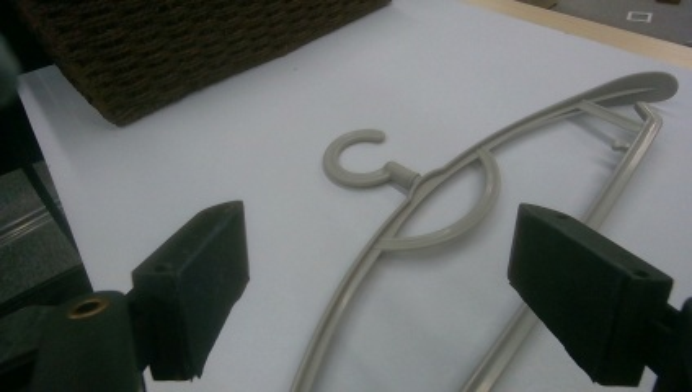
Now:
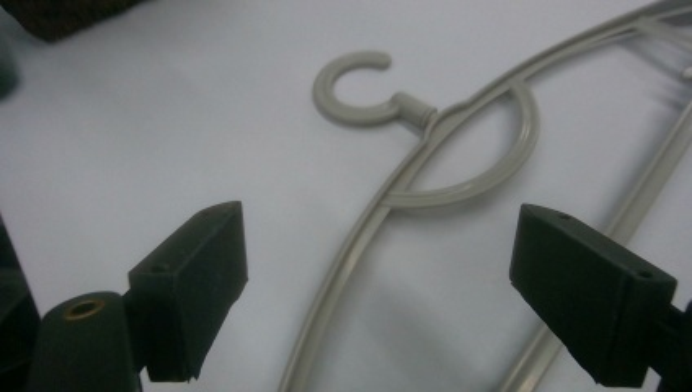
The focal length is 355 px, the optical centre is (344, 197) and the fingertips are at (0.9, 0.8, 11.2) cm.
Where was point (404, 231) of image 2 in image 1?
[393, 270]
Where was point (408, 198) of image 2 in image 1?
[396, 242]
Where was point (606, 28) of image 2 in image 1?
[556, 109]
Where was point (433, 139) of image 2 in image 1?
[416, 197]
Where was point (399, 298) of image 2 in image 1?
[388, 321]
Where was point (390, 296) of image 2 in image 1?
[381, 320]
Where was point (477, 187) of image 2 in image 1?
[453, 232]
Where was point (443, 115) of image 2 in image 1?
[424, 178]
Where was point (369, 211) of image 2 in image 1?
[364, 253]
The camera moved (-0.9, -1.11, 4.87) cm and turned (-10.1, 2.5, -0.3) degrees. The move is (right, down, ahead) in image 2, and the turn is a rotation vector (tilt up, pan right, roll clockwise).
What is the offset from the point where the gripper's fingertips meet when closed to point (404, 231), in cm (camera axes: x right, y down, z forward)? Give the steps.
In image 1: (393, 270)
Lens distortion: small
Corrected for the turn = (393, 270) rotated by (10.1, -2.5, 0.3) degrees = (376, 206)
Disparity in x = 376 - 404 = -28 px
Pixels from centre = 376 - 344 = 32 px
Depth = (focal length × move right - pixels from centre × move ahead) / disparity = (355 × (-0.9) - 32 × 4.87) / (-28) = (-319.5 - 155.84) / (-28) = -475.34 / (-28) = 17.0 cm
Right of the camera = (x - centre x) × depth / focal length = (404 - 344) × 17.0 / 355 = 2.9 cm
Down from the camera = (y - centre y) × depth / focal length = (231 - 197) × 17.0 / 355 = 1.6 cm
Offset = (right, down, depth) - fingertips = (2.9, 1.6, 17.0) - (0.9, 0.8, 11.2) = (2.0, 0.8, 5.8) cm
Is that point where the fingertips would close? no
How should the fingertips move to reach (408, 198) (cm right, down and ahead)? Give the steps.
In image 1: (396, 242)
Lens distortion: small
Corrected for the turn = (396, 242) rotated by (10.1, -2.5, 0.3) degrees = (380, 179)
Disparity in x = 380 - 408 = -28 px
Pixels from centre = 380 - 344 = 36 px
Depth = (focal length × move right - pixels from centre × move ahead) / disparity = (355 × (-0.9) - 36 × 4.87) / (-28) = (-319.5 - 175.32) / (-28) = -494.82 / (-28) = 17.7 cm
Right of the camera = (x - centre x) × depth / focal length = (408 - 344) × 17.7 / 355 = 3.2 cm
Down from the camera = (y - centre y) × depth / focal length = (198 - 197) × 17.7 / 355 = 0.0 cm
Offset = (right, down, depth) - fingertips = (3.2, 0.0, 17.7) - (0.9, 0.8, 11.2) = (2.3, -0.8, 6.5) cm
Is that point where the fingertips would close? no
